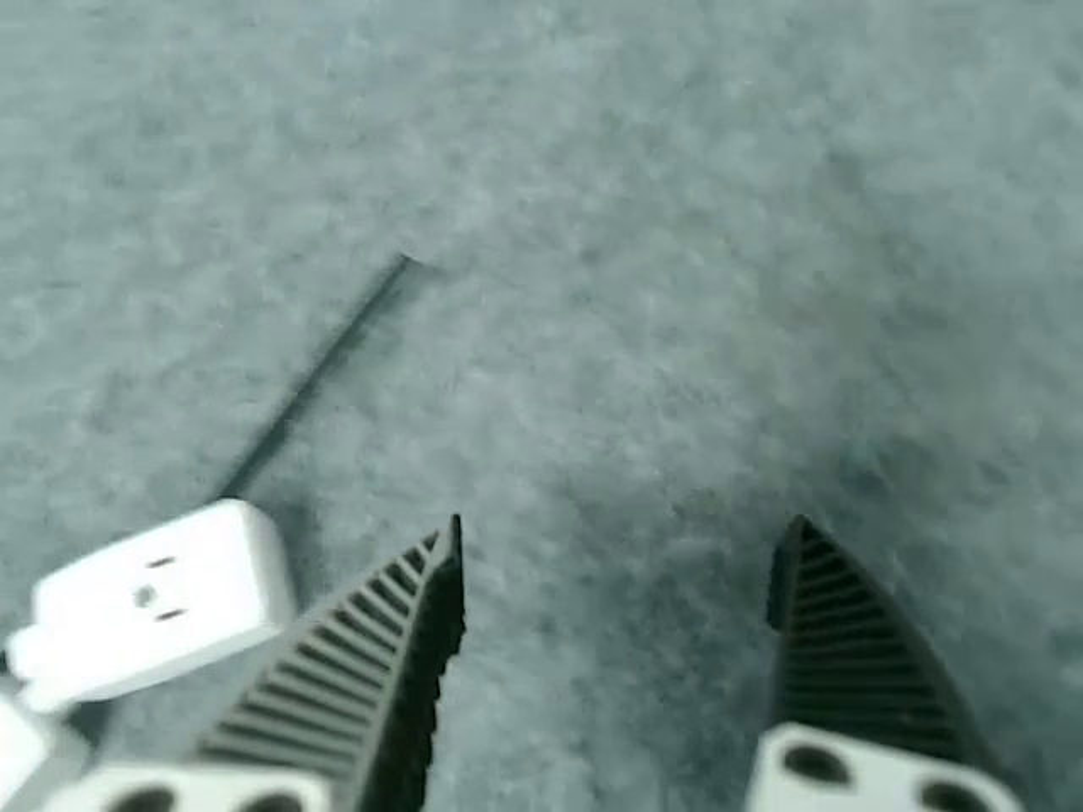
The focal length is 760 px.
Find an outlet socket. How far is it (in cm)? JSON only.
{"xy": [161, 599], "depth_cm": 16.4}
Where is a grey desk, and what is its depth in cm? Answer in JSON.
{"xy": [711, 254], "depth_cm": 19.3}
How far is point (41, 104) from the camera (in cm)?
27.2
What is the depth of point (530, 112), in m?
0.224
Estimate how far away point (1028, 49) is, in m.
0.197
